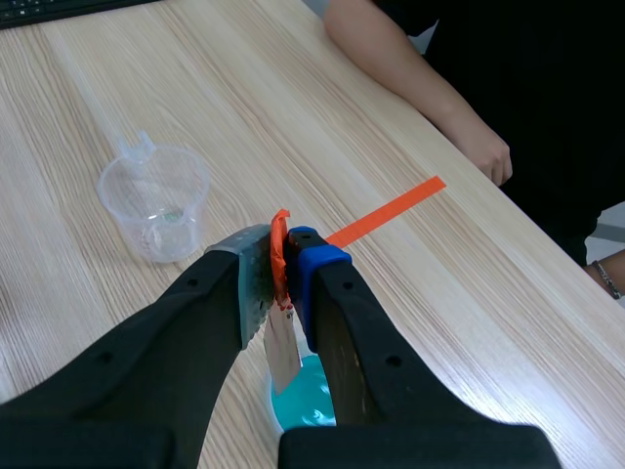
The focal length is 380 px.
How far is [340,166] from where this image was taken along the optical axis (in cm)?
49.2

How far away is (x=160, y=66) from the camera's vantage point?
0.54m

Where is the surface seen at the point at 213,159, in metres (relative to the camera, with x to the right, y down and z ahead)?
(-0.130, -0.090, 0.471)

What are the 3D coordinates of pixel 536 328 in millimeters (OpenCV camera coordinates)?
(242, 107, 420)

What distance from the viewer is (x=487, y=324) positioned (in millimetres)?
414

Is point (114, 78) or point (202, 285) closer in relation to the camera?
point (202, 285)

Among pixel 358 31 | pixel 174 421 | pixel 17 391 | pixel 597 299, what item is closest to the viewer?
pixel 174 421

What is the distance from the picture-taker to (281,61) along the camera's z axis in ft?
1.90

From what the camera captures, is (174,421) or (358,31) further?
(358,31)

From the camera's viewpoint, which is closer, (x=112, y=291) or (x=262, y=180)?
(x=112, y=291)

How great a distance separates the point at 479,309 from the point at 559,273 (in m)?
0.13

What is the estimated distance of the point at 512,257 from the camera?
18.19 inches

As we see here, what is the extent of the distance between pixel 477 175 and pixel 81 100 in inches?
20.92

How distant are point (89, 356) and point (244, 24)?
65.5 centimetres

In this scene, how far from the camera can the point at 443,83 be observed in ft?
1.83

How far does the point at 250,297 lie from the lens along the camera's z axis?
0.361 ft

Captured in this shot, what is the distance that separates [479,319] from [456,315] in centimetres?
2.7

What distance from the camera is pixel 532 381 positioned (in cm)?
39.1

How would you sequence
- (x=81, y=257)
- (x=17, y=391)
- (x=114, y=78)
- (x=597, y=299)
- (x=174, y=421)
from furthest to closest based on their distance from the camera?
(x=114, y=78), (x=597, y=299), (x=81, y=257), (x=17, y=391), (x=174, y=421)

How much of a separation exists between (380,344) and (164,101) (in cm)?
52.6

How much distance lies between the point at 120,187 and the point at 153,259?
0.08 m

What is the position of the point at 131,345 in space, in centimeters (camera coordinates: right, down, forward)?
(-3.3, 2.0, 6.6)

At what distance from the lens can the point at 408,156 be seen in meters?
0.52
